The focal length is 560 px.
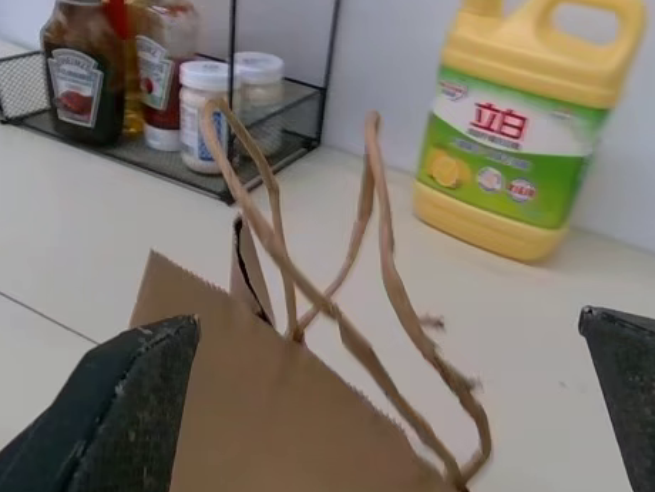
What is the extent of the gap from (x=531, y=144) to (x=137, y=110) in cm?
38.9

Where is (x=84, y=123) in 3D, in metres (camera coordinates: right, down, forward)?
(-0.238, -0.120, 0.561)

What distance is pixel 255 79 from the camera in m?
0.546

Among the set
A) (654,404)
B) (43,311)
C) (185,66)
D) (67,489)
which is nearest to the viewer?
(67,489)

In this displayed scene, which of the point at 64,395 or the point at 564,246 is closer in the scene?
the point at 64,395

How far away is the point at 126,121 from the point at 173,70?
8.0 cm

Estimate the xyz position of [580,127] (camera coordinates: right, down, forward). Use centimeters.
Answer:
(19.5, -9.1, 43.3)

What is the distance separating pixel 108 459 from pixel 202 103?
1.616ft

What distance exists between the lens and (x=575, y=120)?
1.416 feet

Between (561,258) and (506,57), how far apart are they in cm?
19.2

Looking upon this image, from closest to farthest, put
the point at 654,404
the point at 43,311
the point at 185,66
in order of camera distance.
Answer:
the point at 654,404 → the point at 43,311 → the point at 185,66

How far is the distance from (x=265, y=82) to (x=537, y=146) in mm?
261

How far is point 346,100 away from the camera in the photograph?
0.635 m

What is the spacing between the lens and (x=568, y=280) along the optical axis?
1.602 feet

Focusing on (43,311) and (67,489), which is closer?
(67,489)

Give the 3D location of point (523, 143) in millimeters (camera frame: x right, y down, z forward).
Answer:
(158, -83, 455)

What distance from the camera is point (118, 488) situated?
6.7 centimetres

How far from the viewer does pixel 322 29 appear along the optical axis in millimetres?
613

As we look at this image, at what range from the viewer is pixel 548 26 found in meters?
0.451

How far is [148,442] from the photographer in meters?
0.078

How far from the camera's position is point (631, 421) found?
8.5 centimetres

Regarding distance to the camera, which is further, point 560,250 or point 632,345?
point 560,250

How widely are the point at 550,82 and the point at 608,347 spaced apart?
386mm
